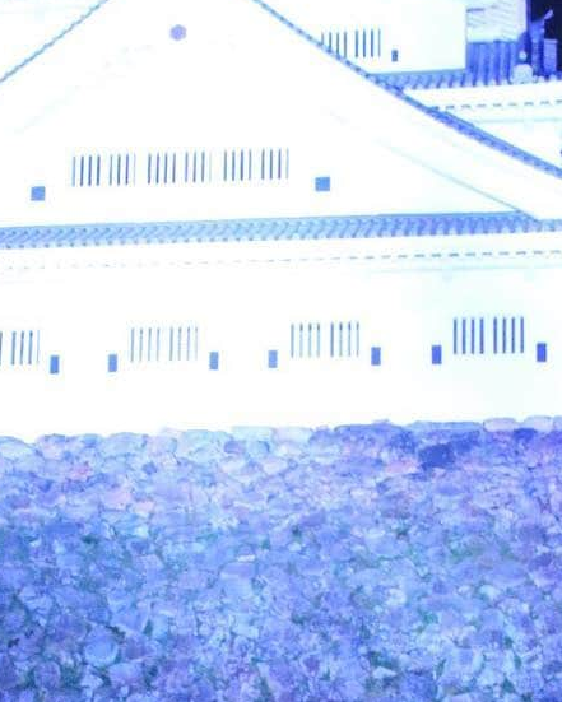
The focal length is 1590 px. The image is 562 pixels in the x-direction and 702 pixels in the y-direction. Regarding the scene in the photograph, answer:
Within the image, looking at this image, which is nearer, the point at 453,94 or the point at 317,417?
the point at 317,417

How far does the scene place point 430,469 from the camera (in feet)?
60.2

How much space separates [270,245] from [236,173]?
1909 mm

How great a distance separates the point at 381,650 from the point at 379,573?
114cm

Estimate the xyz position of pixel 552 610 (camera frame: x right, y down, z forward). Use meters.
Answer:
(2.83, 2.70, 16.34)

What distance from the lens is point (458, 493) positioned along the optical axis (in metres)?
18.0

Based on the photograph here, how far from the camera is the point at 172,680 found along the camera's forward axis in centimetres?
1590

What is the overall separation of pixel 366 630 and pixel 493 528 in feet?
6.90

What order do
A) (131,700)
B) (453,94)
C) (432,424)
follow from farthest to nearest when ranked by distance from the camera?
(453,94), (432,424), (131,700)

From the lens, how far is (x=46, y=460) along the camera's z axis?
62.5 ft

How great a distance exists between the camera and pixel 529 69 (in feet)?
79.5

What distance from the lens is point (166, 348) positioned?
19816 mm

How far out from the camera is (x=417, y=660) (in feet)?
52.2

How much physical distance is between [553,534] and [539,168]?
15.7ft

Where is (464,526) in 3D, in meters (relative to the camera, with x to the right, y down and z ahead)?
(2.04, 1.95, 17.52)

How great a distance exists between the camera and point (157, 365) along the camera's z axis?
19746 millimetres

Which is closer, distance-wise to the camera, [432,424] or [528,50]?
[432,424]

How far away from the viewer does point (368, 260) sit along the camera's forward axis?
19420 millimetres

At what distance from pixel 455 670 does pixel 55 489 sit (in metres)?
5.46

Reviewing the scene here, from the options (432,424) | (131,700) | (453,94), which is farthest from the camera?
(453,94)

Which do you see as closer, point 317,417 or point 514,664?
point 514,664

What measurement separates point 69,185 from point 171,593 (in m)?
6.51

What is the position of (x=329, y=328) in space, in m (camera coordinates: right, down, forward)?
(0.60, -0.27, 19.64)
